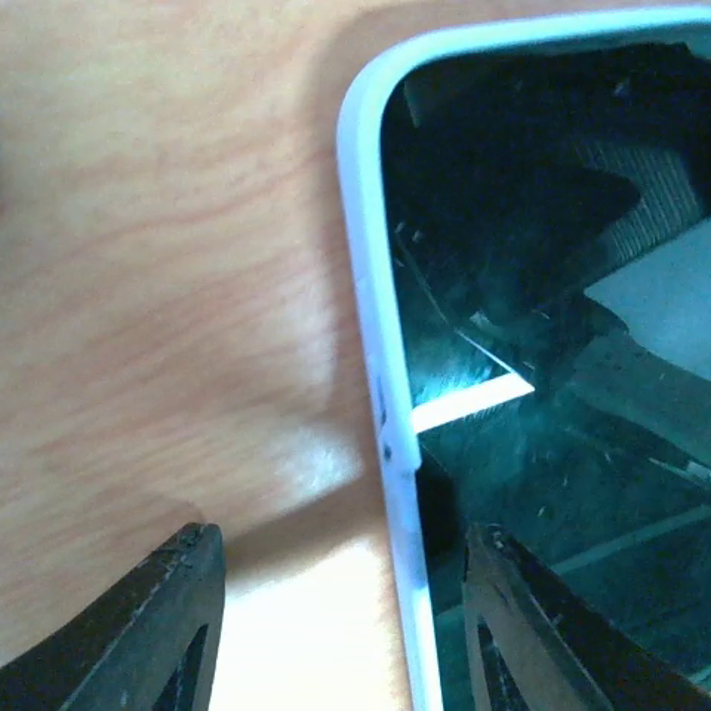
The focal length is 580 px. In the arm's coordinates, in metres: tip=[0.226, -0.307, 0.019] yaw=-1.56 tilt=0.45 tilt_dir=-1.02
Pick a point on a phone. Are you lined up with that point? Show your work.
Phone: pixel (550, 255)
Going straight down, the gripper lands at: (324, 528)
Gap right in the image ≈ 0.035 m
Gap up in the image ≈ 0.049 m
Image right, in the arm's axes = (cos(yaw), sin(yaw)) = (cos(-1.56), sin(-1.56)) = (0.011, -1.000)
Image up, in the arm's axes = (-sin(yaw), cos(yaw)) = (1.000, 0.011)
Move = gap right · image right + gap up · image up = 0.035 · (0.011, -1.000) + 0.049 · (1.000, 0.011) = (0.049, -0.034) m
Goal = tip + move = (0.226, -0.307) + (0.049, -0.034) = (0.275, -0.341) m
Length of the move = √(0.049² + (-0.034)²) = 0.060 m
Lined up (within 0.02 m)? 0.060 ≥ 0.02, so no
